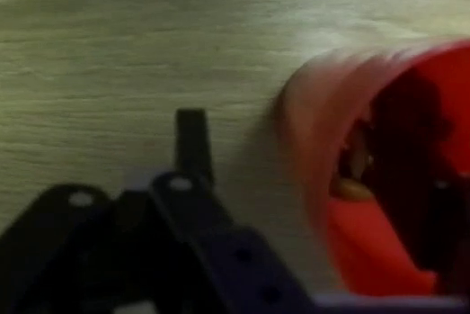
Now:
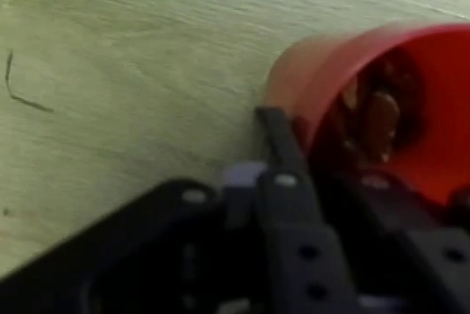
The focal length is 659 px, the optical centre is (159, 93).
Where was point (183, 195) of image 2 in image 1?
on the gripper
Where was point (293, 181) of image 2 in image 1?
on the gripper
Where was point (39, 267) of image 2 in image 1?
on the gripper
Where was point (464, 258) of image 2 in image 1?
on the gripper
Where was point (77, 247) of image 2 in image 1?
on the gripper
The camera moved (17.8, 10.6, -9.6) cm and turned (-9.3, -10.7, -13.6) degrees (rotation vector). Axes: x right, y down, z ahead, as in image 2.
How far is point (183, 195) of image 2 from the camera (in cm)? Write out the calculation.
Same point in image 1: it moves with the camera, so can't triangulate
Estimated depth ~ 11.9 cm
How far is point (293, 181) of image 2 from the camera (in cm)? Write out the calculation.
Same point in image 1: it moves with the camera, so can't triangulate
Estimated depth ~ 12.8 cm
